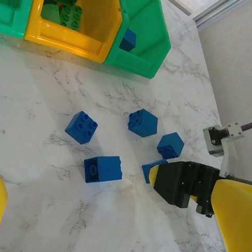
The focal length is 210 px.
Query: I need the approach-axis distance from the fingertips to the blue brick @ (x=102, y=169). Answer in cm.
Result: 13.0cm.
